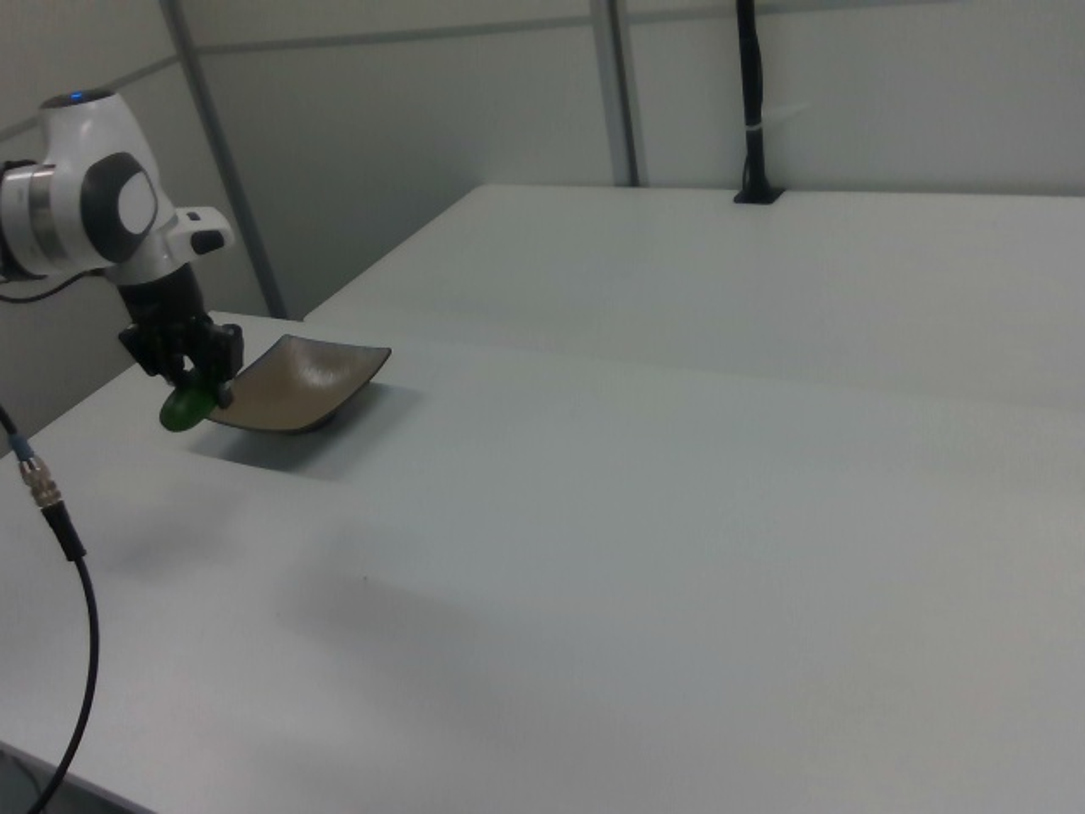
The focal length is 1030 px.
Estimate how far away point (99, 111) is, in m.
0.92
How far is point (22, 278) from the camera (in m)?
0.92
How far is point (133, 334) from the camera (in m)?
1.12
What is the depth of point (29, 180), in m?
0.89
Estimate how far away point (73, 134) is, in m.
0.91
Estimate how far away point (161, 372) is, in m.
1.14
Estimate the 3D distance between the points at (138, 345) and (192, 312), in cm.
9.5
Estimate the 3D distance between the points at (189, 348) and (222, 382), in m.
0.06
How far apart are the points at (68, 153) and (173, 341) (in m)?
0.25
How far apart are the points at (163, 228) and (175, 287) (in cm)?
6.5
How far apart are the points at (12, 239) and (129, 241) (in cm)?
9.3
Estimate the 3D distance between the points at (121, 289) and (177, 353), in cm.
9.7
